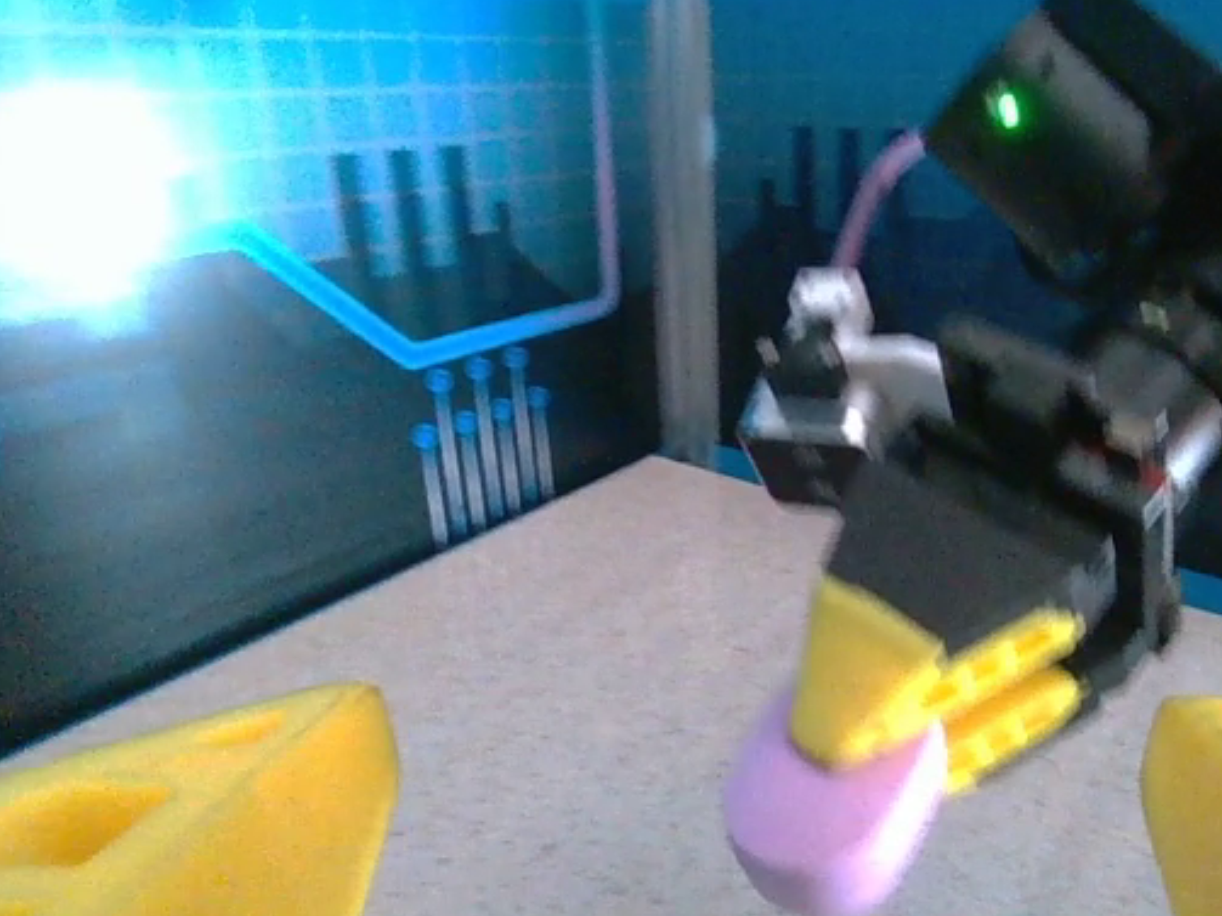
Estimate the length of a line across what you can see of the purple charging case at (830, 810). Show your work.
Real span ≈ 4.4 cm
Opposite edges: (728, 788), (929, 832)
Span in pixels = sqrt((929 - 728)^2 + (832 - 788)^2) = 206 px
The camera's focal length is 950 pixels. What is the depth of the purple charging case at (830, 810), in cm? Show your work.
Depth = focal length * real span / span in pixels = 950 * 4.4 / 206 = 20.3 cm
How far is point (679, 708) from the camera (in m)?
0.535
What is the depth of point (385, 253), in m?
0.662
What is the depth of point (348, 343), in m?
0.652
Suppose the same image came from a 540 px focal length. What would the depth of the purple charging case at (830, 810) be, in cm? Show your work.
Depth = focal length * real span / span in pixels = 540 * 4.4 / 206 = 11.5 cm
